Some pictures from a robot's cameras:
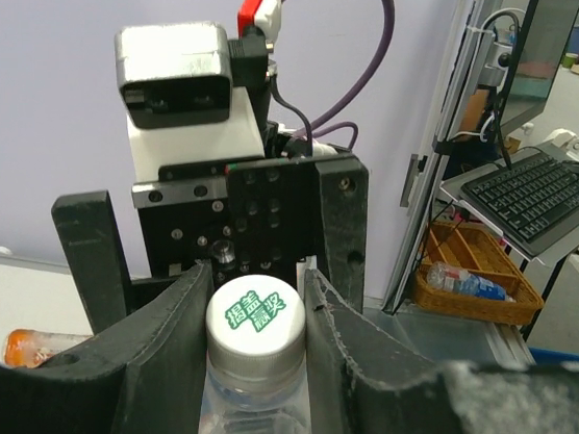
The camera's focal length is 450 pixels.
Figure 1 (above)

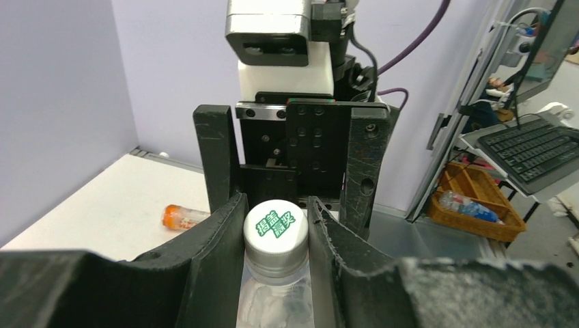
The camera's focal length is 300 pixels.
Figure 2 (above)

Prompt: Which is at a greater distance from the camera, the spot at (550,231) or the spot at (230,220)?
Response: The spot at (550,231).

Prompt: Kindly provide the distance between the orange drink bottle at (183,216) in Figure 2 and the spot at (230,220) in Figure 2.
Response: 75 centimeters.

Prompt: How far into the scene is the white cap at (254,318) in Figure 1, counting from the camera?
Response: 12 centimeters.

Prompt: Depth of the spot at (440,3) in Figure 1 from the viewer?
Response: 79 centimeters.

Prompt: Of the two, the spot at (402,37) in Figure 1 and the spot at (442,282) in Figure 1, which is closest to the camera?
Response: The spot at (402,37) in Figure 1.

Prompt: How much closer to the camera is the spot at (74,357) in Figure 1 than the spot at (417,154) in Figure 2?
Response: 85 centimeters.

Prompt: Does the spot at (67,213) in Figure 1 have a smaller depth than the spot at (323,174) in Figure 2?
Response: Yes.

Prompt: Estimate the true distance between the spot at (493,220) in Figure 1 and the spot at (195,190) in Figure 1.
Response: 57 centimeters.

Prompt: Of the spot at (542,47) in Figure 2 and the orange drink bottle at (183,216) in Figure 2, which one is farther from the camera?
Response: The orange drink bottle at (183,216) in Figure 2.

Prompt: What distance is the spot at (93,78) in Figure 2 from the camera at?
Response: 86 centimeters.

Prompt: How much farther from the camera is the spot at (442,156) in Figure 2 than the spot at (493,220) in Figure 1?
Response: 18 centimeters.

